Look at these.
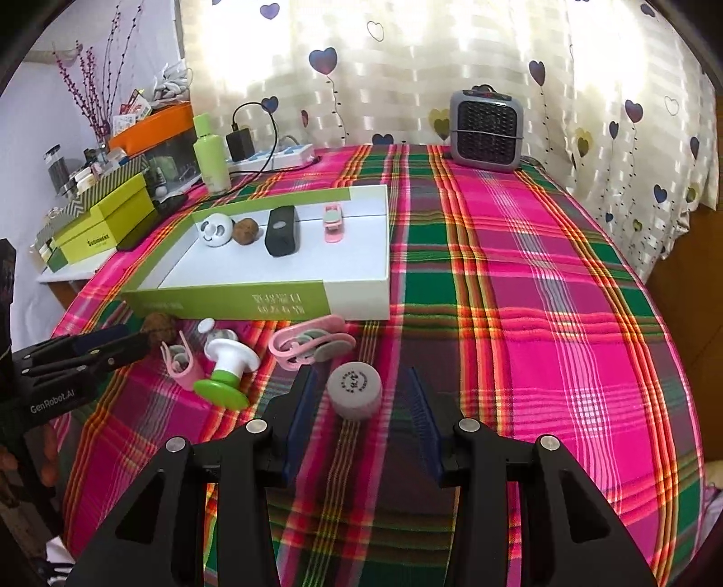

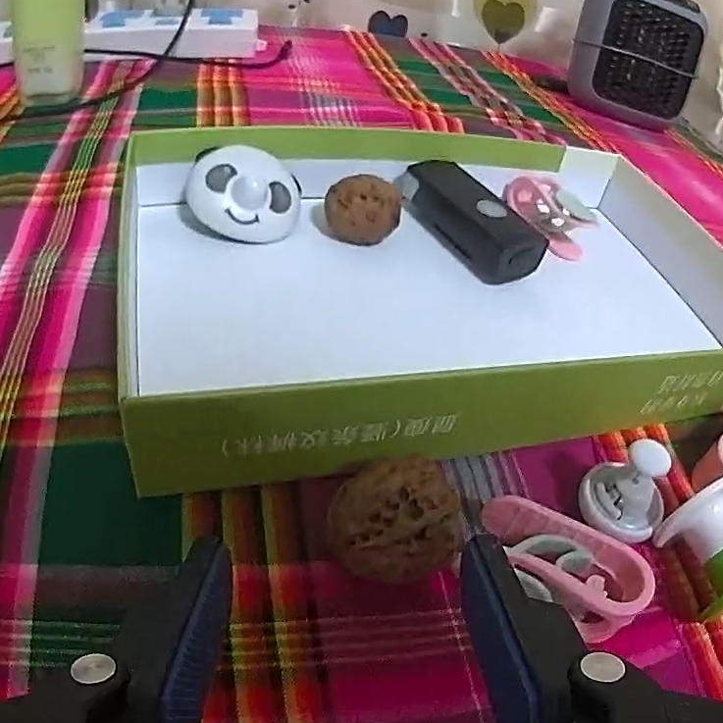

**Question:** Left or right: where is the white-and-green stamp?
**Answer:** right

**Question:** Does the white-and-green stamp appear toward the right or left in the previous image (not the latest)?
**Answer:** left

